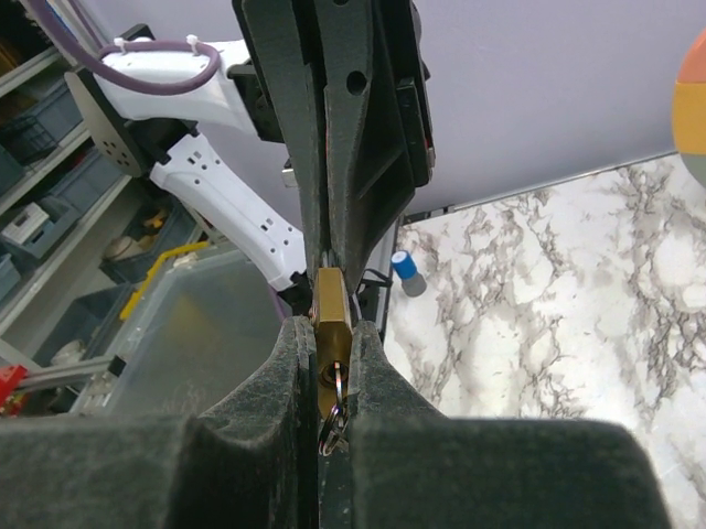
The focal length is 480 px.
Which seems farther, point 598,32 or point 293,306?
point 598,32

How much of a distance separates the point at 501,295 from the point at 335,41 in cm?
47.4

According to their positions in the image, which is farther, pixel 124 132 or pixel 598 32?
pixel 598 32

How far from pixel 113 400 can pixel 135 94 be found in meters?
0.577

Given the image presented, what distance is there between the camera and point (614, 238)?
22.97 inches

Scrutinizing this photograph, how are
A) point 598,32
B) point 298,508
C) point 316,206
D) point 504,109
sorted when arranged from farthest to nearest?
point 504,109 > point 598,32 > point 316,206 > point 298,508

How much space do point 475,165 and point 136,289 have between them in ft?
7.505

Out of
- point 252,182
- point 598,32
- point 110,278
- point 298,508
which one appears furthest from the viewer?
point 110,278

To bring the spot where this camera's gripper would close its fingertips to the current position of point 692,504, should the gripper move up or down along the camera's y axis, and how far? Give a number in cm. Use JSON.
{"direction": "down", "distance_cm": 16.7}

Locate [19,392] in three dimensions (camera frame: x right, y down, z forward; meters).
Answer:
(-0.658, 0.253, 0.937)

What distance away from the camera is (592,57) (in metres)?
0.631

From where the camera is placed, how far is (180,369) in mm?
780

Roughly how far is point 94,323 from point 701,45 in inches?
108.16

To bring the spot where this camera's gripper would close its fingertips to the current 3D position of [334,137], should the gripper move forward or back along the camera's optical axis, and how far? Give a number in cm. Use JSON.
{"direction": "forward", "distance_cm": 3.6}

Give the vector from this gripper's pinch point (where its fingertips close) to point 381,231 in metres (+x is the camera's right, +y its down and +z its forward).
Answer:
(0.016, -0.034, 0.062)

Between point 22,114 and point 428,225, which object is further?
point 22,114

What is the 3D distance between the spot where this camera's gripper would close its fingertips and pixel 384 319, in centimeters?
51.6

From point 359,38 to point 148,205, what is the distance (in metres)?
3.277

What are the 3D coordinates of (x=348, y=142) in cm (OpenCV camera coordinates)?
(-0.2, -4.7, 18.4)

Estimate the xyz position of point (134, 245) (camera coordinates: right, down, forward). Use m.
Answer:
(-1.293, -0.114, 2.828)

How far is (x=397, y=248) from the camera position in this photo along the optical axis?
2.498 ft

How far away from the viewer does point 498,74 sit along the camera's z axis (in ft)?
2.185

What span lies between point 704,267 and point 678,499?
0.836ft

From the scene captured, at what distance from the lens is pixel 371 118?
208 mm

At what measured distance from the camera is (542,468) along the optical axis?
32mm

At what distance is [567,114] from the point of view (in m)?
0.689

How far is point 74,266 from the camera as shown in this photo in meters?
2.621
